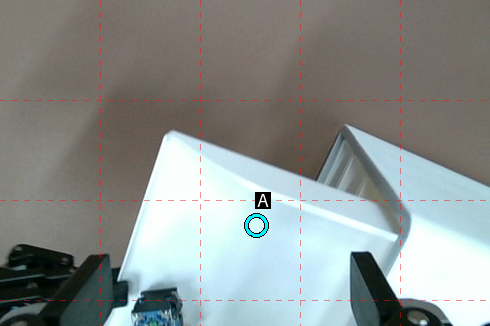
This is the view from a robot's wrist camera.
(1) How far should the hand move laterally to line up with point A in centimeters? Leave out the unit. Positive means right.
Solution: 1.1
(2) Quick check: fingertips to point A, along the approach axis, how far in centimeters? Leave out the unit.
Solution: 15.1
